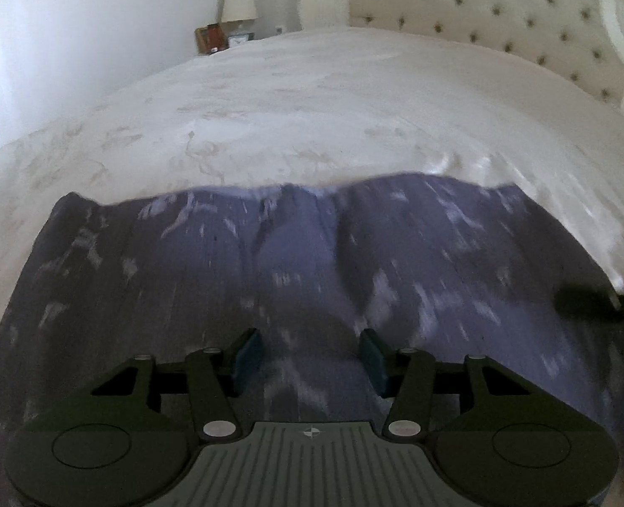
- Which is nearest the camera out of the tufted headboard at pixel column 504, row 30 and the spot at column 299, row 7?
- Comparing the tufted headboard at pixel column 504, row 30 with the spot at column 299, row 7, the nearer to the camera is the tufted headboard at pixel column 504, row 30.
- Which object lies further away from the lens, the spot at column 315, row 33 or the lamp at pixel column 239, row 5?
- Comparing the spot at column 315, row 33 with the lamp at pixel column 239, row 5, the object at greater depth is the lamp at pixel column 239, row 5.
- Compared to the spot at column 482, row 59, how much farther from the lens is the spot at column 283, row 30?
- The camera's distance to the spot at column 283, row 30 is greater than its distance to the spot at column 482, row 59 by 61.3 cm.
